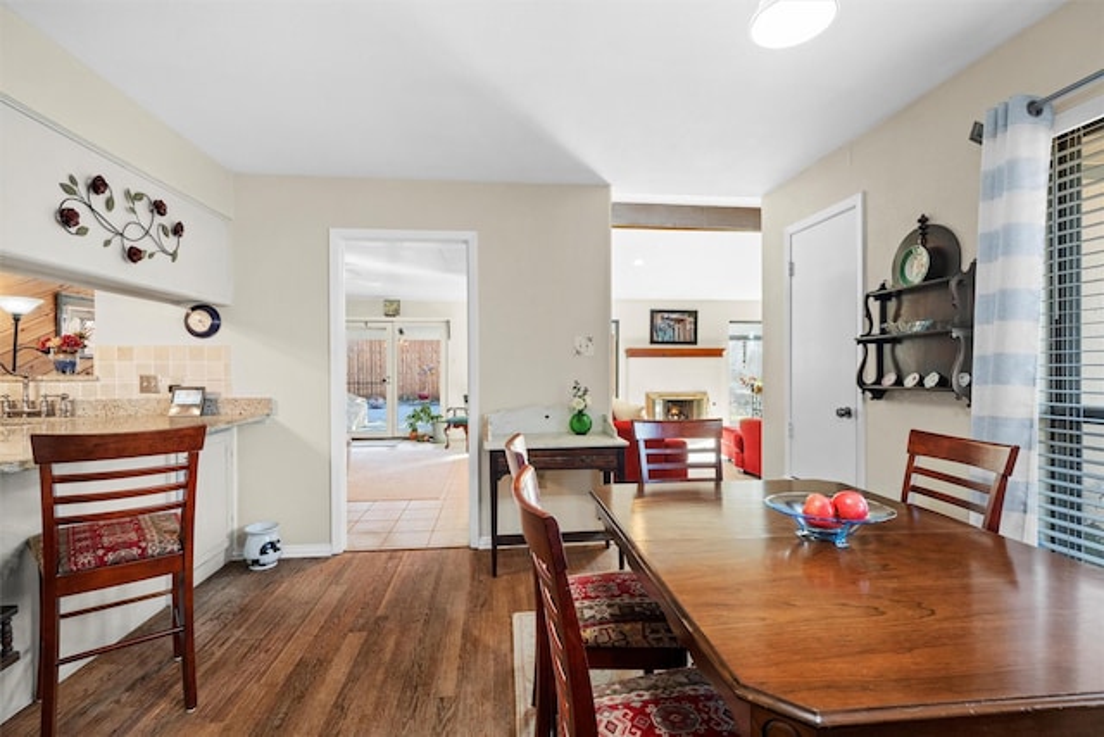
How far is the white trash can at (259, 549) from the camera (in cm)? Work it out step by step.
Endpoints: (261, 522), (261, 570)
Physical span ≈ 30.2 cm
Apparent span = 570 - 522 = 48 px
Focal length ≈ 490 px
Distance = focal length · physical span / apparent span = 490 · 30.2 / 48 = 308.3 cm
